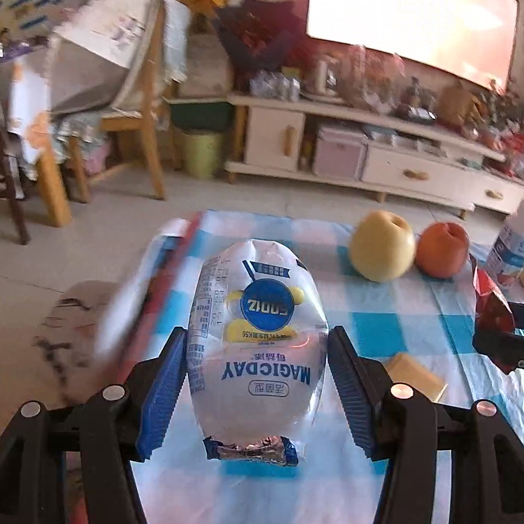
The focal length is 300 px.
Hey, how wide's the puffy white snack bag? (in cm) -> 5.3cm
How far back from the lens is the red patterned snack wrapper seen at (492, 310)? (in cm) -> 13.9cm
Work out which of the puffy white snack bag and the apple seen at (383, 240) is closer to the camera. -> The puffy white snack bag
